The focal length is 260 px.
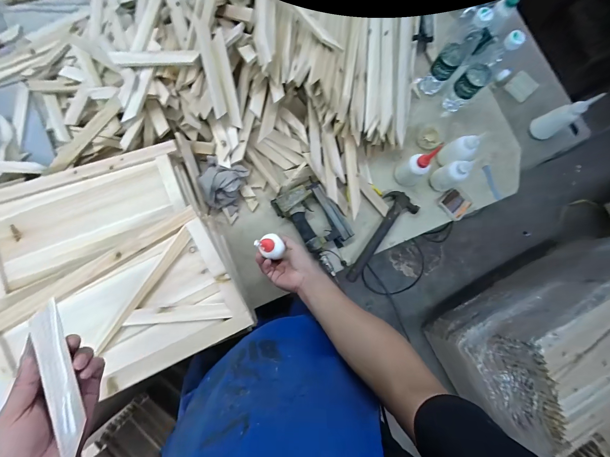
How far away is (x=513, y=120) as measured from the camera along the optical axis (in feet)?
2.678

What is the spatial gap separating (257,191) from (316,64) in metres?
0.332

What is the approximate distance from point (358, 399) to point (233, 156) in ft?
1.836

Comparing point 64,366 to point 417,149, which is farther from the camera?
point 417,149

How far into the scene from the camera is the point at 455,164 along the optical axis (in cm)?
62.6

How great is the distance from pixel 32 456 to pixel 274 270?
0.400 meters

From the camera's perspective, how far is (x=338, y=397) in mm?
322

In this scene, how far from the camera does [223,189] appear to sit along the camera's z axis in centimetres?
64.4

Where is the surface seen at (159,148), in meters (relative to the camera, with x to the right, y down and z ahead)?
(-0.332, -0.182, 0.591)

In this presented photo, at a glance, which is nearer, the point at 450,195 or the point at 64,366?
the point at 64,366

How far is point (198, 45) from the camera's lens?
56.3cm

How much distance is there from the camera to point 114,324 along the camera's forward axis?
1.554 feet

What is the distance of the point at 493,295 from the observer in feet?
3.879

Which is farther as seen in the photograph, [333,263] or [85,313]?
[333,263]

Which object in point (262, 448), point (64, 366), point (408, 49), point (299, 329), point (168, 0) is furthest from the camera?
point (408, 49)

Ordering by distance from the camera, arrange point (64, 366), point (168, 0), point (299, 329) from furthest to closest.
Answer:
point (168, 0), point (299, 329), point (64, 366)

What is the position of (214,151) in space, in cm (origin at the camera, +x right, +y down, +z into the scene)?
(-22.3, -18.8, 63.7)

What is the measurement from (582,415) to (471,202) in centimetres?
84.7

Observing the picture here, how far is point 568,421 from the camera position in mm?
845

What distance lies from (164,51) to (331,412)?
74.3cm

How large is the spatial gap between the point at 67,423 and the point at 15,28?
3.214ft

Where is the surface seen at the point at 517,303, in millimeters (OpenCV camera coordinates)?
(868, 306, 1058)

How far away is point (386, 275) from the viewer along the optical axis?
1.359 m
